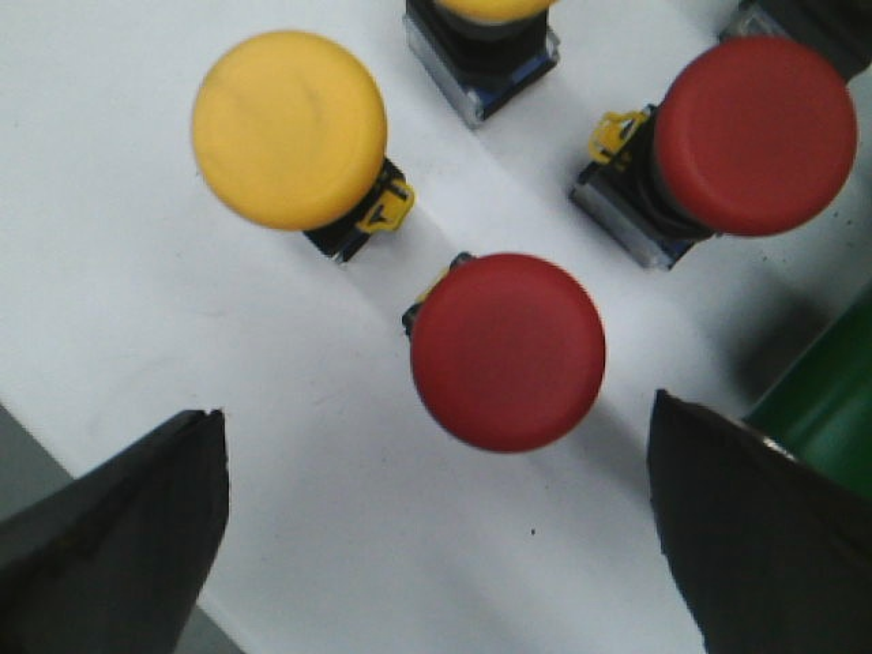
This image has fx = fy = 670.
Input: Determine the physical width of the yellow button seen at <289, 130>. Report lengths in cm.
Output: approximately 3.7 centimeters
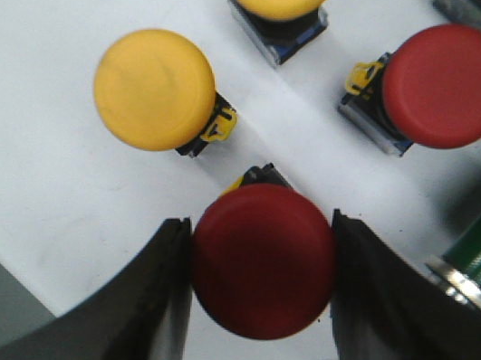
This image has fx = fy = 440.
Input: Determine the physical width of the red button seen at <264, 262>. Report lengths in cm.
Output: approximately 3.9 centimeters
